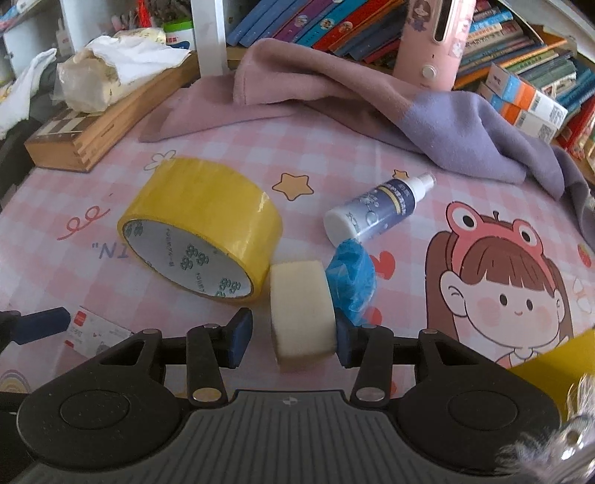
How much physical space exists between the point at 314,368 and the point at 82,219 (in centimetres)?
24.5

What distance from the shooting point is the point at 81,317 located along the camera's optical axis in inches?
5.86

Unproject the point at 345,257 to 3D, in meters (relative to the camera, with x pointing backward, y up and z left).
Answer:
(-0.154, -0.006, -0.033)

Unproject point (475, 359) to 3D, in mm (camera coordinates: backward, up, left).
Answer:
(-65, -34, -56)

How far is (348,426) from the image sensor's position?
0.147ft

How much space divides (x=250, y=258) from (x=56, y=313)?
6.08 inches

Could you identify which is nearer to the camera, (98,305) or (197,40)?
(98,305)

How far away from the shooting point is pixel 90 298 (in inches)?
6.79

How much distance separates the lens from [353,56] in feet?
1.130

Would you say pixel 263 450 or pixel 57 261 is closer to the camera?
pixel 263 450

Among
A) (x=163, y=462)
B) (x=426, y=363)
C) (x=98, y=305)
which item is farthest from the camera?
(x=98, y=305)

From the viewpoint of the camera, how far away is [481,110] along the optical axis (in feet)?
0.753

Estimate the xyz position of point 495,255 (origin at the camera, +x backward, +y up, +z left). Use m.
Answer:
(-0.205, -0.007, -0.193)

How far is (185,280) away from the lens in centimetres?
17.9

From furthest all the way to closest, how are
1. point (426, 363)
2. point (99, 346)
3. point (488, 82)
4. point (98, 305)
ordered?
point (488, 82) → point (98, 305) → point (99, 346) → point (426, 363)

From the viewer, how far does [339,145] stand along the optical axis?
10.86 inches

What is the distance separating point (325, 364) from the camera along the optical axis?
6.17 inches

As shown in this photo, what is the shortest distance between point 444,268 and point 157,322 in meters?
0.217

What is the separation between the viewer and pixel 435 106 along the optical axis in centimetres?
22.6

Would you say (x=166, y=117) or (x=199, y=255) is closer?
(x=199, y=255)

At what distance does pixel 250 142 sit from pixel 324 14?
9.98 inches

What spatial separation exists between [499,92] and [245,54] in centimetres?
34.1

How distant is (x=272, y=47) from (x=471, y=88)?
1.012ft
